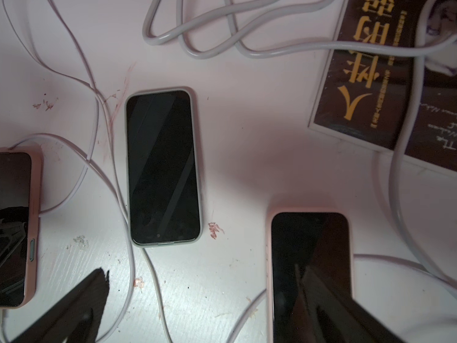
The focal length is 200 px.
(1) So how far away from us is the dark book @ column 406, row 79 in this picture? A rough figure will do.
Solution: 0.22m.
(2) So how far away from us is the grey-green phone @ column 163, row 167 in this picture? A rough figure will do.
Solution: 0.21m.
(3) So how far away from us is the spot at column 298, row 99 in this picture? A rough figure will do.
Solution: 0.23m.
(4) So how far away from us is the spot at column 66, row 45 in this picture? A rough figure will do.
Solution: 0.22m.
